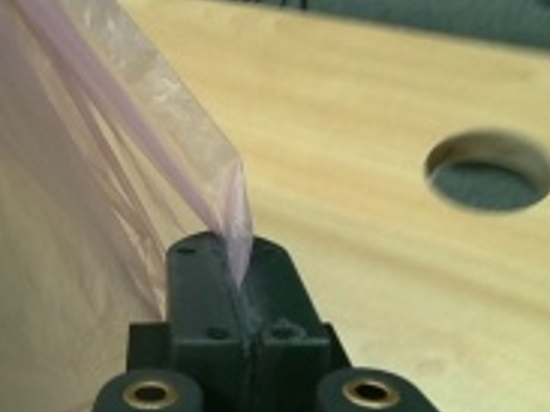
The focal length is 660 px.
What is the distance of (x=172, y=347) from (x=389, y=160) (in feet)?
0.754

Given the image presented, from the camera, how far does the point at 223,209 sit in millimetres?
125

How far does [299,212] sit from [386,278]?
0.049 meters

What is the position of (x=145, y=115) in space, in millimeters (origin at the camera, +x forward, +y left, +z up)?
(138, 28, 19)

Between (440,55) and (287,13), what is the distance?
3.69 inches

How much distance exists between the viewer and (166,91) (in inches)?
5.60

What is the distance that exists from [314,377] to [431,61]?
28.8 cm

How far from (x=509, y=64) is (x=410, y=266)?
134 mm

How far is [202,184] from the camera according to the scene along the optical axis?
13.1cm

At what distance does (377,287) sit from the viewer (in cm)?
25.5

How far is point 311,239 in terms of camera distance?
0.274 m

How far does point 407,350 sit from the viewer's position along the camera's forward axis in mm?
235

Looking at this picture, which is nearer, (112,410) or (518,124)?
(112,410)

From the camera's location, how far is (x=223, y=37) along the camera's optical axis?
38.1 centimetres

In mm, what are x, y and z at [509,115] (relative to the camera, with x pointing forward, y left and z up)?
(313, -102, 40)

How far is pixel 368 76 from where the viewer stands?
343 mm

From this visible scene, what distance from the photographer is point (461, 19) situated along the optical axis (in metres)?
1.523

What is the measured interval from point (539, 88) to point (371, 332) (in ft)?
0.506

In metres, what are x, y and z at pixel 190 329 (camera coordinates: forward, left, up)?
(0.085, 0.011, -0.016)
